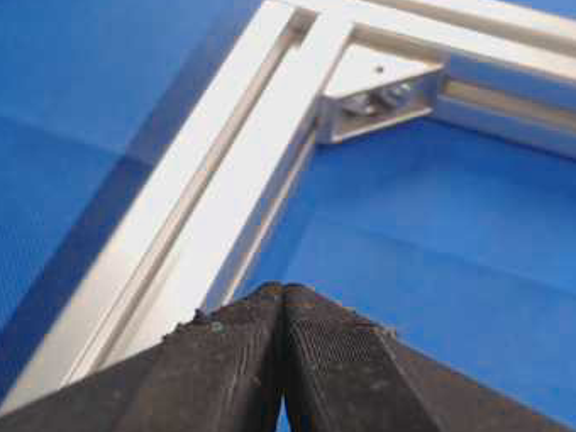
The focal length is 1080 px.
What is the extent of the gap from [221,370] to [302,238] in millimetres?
198

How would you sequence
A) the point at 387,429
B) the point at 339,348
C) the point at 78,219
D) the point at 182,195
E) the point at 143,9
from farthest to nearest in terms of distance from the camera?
the point at 143,9 → the point at 78,219 → the point at 182,195 → the point at 339,348 → the point at 387,429

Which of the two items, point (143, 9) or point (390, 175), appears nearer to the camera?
point (390, 175)

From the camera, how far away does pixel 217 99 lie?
305 mm

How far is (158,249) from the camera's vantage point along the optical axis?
10.50 inches

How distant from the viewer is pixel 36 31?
363 mm

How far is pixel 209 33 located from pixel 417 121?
7.9cm

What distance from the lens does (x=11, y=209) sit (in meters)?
0.305

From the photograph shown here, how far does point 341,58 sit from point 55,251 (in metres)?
0.105

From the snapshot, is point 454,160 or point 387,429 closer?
point 387,429

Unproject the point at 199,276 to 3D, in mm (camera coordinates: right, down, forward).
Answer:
(-21, 15, 259)

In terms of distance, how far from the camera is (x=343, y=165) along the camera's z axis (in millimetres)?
326

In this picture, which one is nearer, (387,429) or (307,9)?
(387,429)

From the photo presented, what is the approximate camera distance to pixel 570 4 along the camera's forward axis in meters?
0.392

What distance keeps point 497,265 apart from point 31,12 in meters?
0.181

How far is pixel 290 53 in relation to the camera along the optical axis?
33.5cm

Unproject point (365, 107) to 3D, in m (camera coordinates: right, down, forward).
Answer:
(0.023, -0.033, 0.327)

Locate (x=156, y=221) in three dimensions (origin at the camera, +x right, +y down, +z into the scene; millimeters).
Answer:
(-33, 1, 269)

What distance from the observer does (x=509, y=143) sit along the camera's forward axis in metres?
0.338

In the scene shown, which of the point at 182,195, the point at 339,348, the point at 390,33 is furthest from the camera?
the point at 390,33

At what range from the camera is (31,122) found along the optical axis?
0.331 meters

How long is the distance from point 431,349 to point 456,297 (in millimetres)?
20

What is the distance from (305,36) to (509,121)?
0.224 ft
